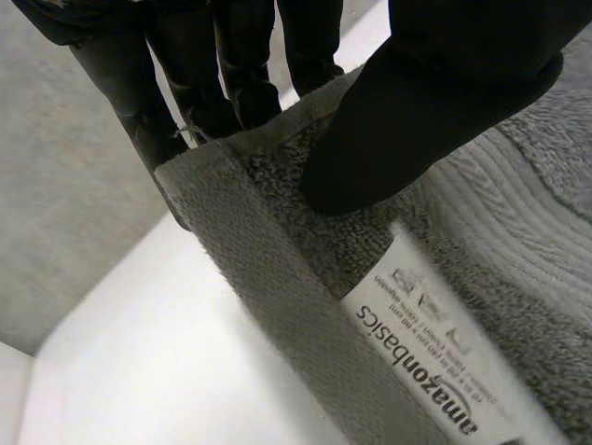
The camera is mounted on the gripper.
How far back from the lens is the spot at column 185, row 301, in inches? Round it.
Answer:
about 15in
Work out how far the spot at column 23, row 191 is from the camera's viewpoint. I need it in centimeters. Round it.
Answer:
about 49cm
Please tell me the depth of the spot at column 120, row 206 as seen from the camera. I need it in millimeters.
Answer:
about 558mm
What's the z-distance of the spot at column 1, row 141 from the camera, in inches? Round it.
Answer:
about 19in
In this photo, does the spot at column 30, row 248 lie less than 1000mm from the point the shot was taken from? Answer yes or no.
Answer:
yes
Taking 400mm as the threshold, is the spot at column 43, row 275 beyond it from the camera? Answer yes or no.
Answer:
yes
